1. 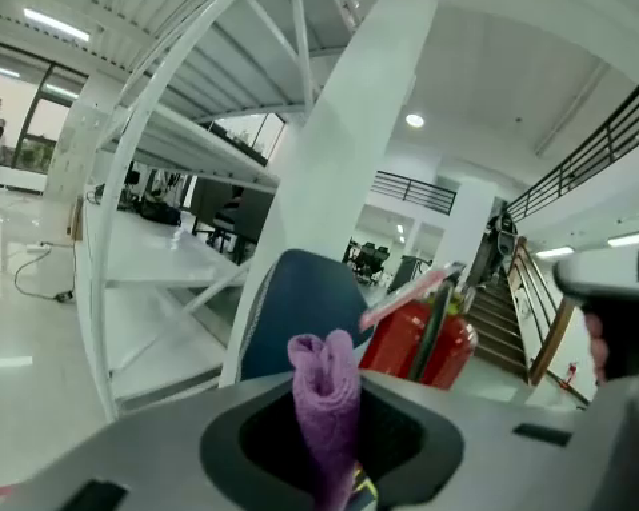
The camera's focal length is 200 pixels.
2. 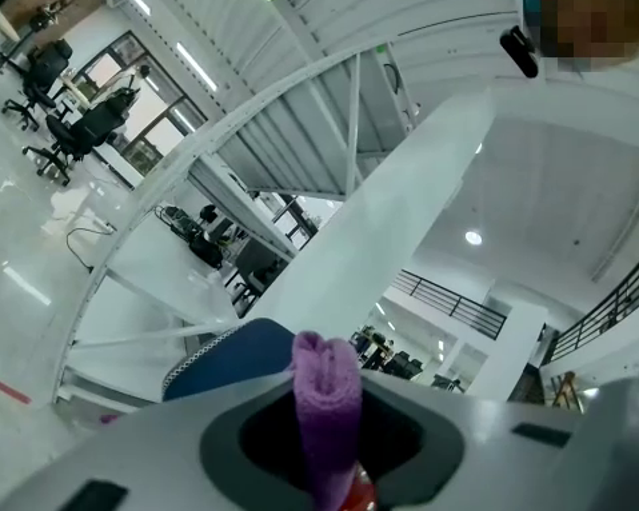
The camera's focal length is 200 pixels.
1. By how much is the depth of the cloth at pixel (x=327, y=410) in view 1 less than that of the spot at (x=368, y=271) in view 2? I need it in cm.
53.5 centimetres
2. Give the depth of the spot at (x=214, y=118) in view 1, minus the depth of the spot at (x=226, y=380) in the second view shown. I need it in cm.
85.0 centimetres
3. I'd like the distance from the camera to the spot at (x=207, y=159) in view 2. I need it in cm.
about 45.3 centimetres
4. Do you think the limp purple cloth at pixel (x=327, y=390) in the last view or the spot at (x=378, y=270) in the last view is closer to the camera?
the limp purple cloth at pixel (x=327, y=390) in the last view
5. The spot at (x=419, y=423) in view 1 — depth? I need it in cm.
about 4.8 centimetres
